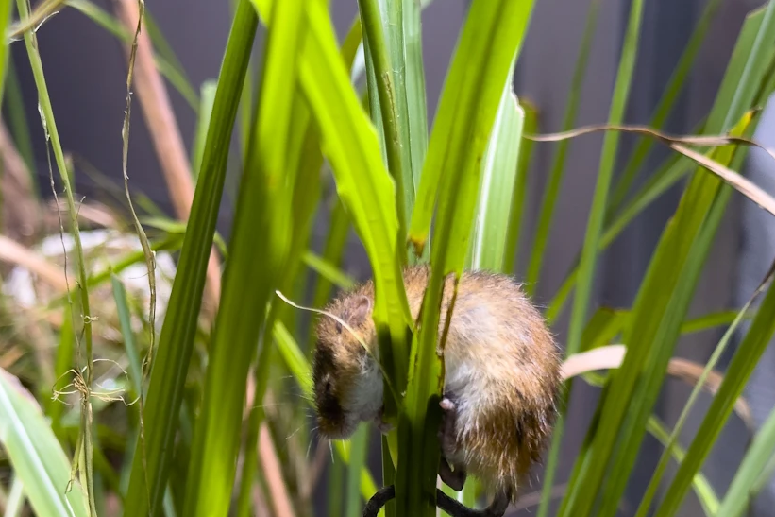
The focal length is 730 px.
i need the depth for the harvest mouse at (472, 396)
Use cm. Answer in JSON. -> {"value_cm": 14}
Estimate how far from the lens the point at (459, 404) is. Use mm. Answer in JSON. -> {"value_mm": 139}
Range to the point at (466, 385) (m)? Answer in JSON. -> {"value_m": 0.14}
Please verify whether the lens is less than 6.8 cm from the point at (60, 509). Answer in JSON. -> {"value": false}
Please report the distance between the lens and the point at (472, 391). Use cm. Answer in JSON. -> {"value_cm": 14}
